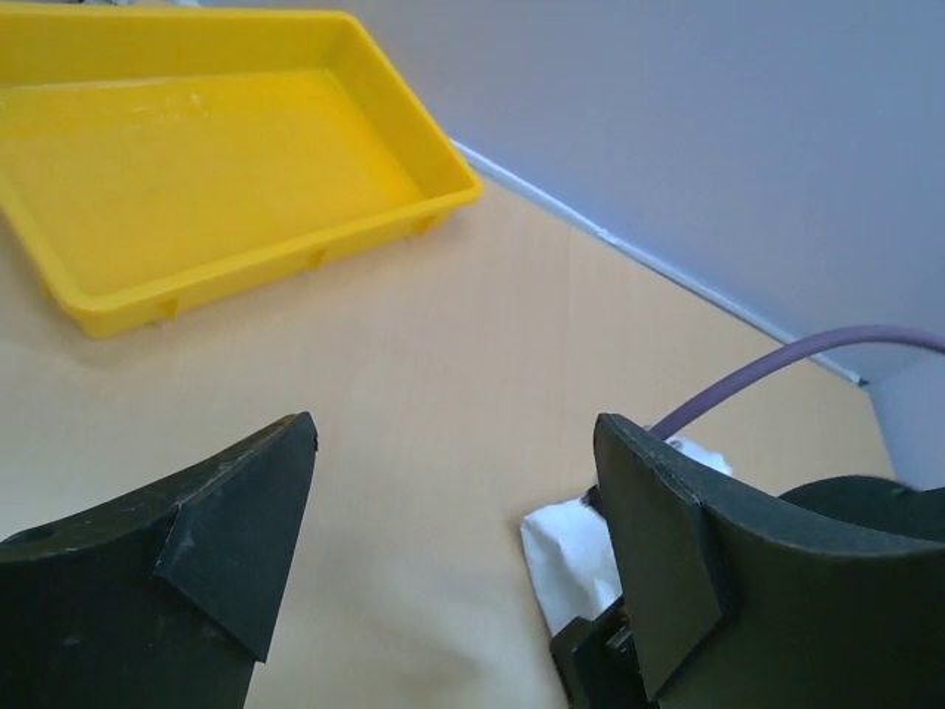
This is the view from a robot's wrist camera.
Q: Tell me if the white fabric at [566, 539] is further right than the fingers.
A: Yes.
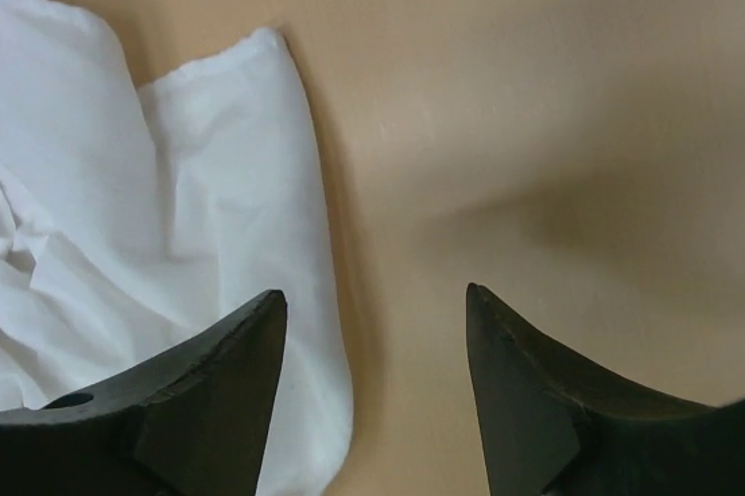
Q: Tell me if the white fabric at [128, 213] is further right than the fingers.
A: No.
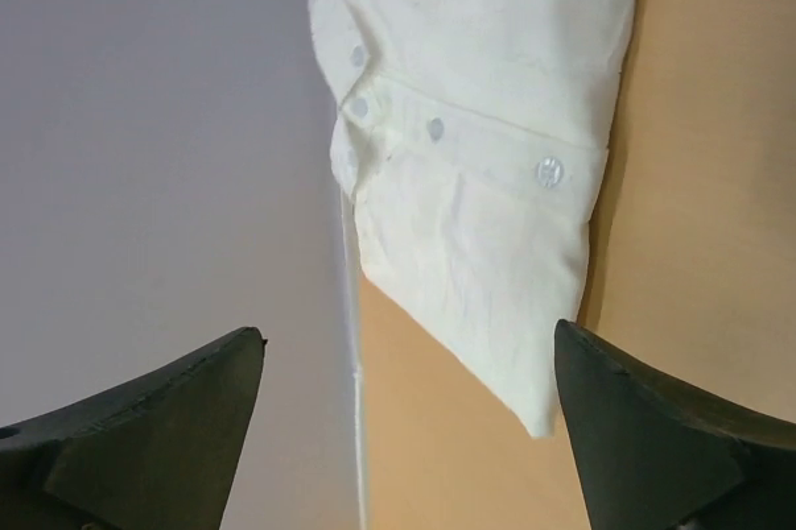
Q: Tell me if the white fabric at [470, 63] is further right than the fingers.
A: Yes.
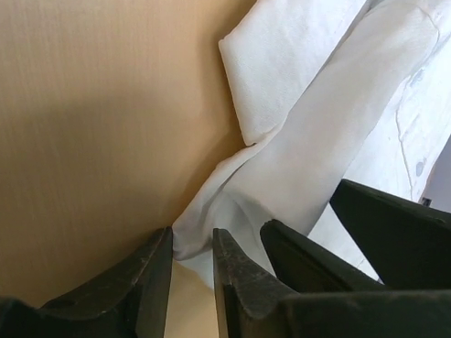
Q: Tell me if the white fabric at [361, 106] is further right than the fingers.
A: Yes.
